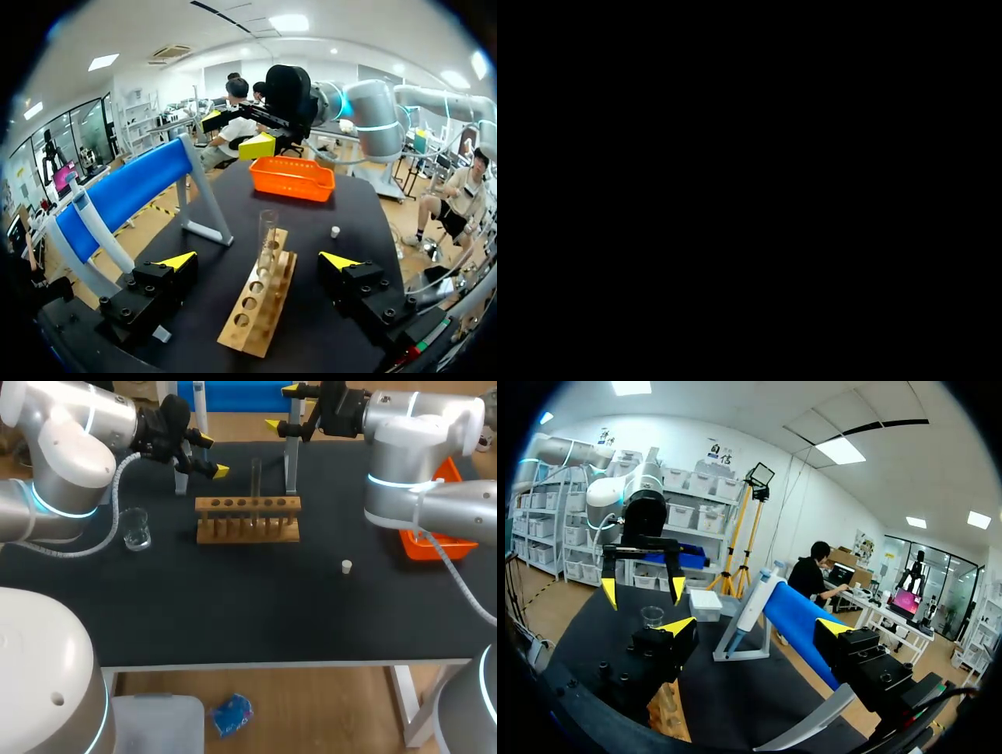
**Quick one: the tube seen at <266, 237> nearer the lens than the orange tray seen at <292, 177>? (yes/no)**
Yes.

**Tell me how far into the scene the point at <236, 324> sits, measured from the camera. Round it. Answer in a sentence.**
The estimated depth of the point at <236, 324> from the camera is 17 centimeters.

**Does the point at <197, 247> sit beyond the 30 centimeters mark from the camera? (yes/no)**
Yes.

